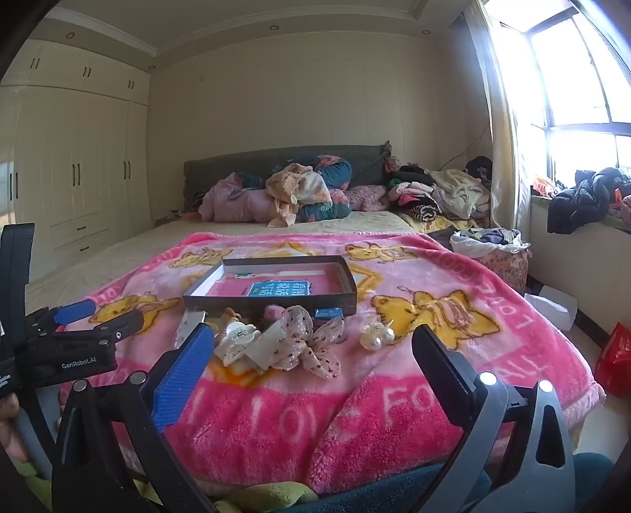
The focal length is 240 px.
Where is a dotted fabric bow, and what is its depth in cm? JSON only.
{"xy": [312, 343], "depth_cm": 29.2}
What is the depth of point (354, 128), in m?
2.253
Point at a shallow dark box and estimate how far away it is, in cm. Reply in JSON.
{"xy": [353, 284], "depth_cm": 41.8}
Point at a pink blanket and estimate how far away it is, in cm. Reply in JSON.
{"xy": [394, 399], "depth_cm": 21.2}
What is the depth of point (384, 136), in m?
2.249
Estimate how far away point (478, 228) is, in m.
1.471
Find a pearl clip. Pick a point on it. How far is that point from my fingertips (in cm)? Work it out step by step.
Where the fingertips would meet: at (315, 325), depth ≈ 12.9 cm
Pearl clip: at (377, 336), depth ≈ 29.6 cm
Forward = object depth − fingertip depth = 29.6 − 12.9 = 16.7 cm
Right of the fingertips ≈ 8.2 cm
Down from the fingertips ≈ 6.3 cm
Straight-line distance = √(forward² + right² + down²) = √(16.7² + 8.2² + 6.3²) = 19.6 cm
